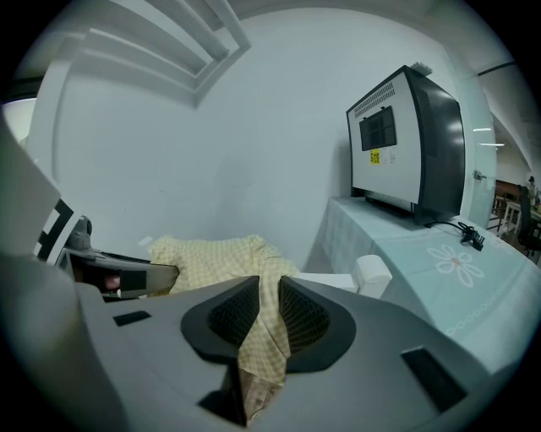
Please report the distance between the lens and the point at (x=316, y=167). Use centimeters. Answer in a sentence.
The distance between the lens and the point at (x=316, y=167) is 74.9 centimeters.
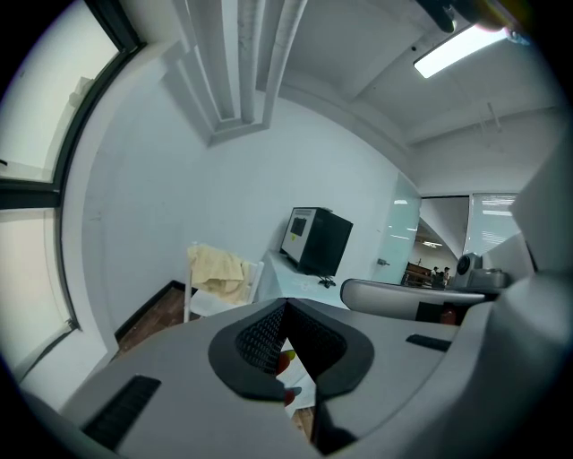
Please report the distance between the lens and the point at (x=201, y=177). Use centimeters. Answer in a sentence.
The distance between the lens and the point at (x=201, y=177) is 118.7 centimeters.
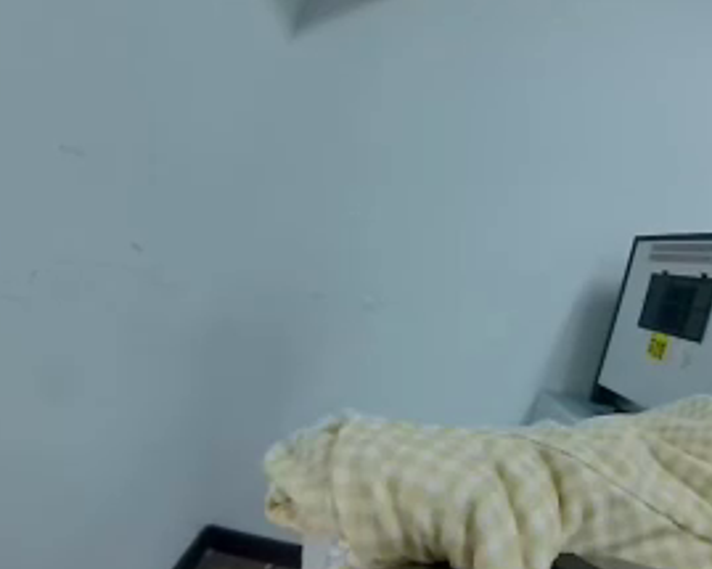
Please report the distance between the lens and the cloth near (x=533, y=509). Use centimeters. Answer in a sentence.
The distance between the lens and the cloth near (x=533, y=509) is 8.3 centimeters.
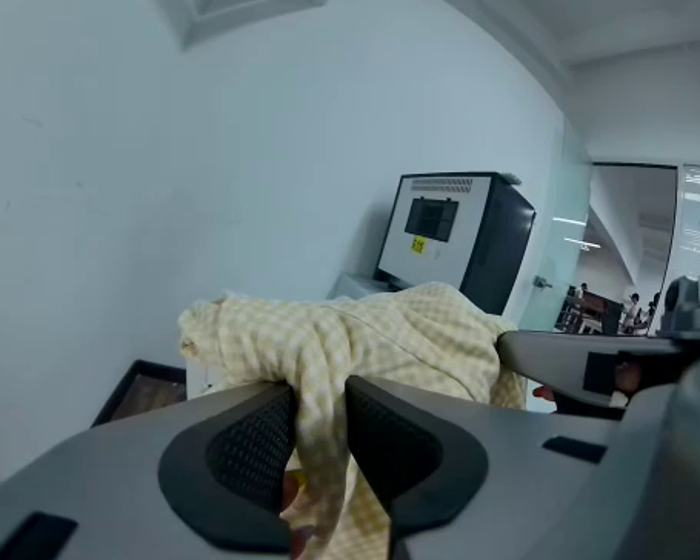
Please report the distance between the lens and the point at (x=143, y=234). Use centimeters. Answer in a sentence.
The distance between the lens and the point at (x=143, y=234) is 73.2 centimeters.
